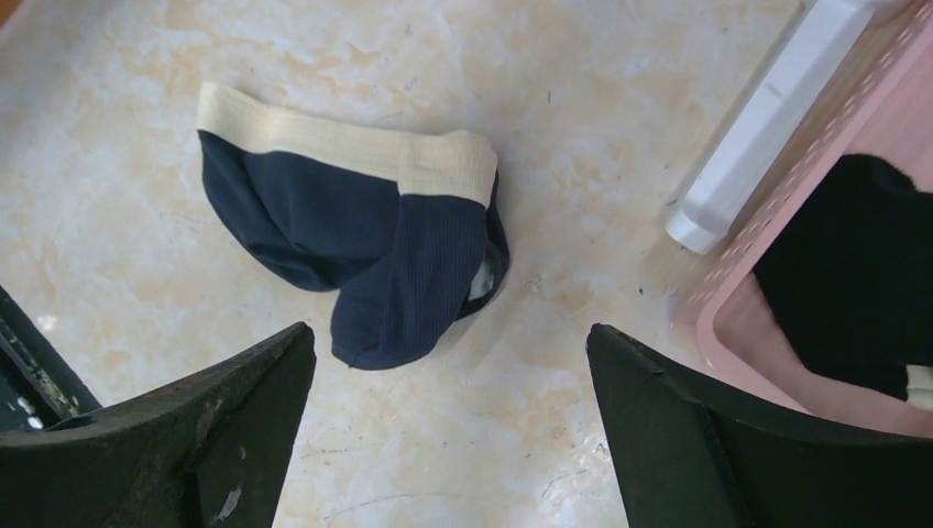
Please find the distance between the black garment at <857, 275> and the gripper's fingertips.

The fingertips are 19.7 centimetres from the black garment at <857, 275>.

